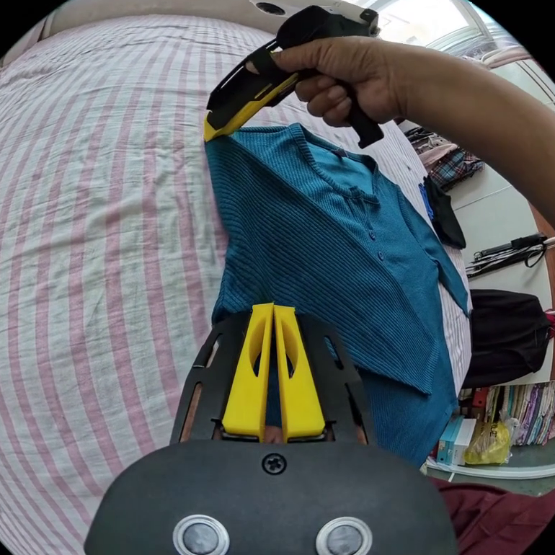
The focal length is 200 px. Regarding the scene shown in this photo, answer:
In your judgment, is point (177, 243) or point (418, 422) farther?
point (418, 422)

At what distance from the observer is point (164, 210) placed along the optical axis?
7.17 inches

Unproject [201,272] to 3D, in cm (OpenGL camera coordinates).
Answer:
(-7.2, 0.6, -18.5)

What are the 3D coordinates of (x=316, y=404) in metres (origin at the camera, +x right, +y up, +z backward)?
(0.015, -0.045, -0.063)

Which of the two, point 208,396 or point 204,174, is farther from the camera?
point 204,174

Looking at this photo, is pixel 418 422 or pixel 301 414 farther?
pixel 418 422

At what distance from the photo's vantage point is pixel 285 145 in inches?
11.18

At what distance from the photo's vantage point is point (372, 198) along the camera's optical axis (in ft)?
1.17

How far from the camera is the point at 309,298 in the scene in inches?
8.80

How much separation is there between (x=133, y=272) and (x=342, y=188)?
320mm

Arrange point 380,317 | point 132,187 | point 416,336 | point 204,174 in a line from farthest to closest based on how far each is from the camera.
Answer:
point 416,336 > point 380,317 > point 204,174 > point 132,187

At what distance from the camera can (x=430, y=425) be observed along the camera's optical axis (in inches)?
11.81

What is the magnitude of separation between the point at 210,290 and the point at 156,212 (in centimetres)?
9.8

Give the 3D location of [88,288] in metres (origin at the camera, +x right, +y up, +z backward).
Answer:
(-0.160, -0.003, -0.125)

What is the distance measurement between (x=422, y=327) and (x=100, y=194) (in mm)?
559

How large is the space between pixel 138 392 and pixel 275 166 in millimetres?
303

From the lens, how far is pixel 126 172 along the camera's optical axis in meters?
0.17

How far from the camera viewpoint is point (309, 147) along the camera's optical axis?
32.1cm

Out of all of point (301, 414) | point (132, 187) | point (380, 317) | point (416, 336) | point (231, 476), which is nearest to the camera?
point (231, 476)

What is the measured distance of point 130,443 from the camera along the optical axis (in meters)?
0.10

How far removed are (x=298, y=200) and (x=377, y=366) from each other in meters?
0.24

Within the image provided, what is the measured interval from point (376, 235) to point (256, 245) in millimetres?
245

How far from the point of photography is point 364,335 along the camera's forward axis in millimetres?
245
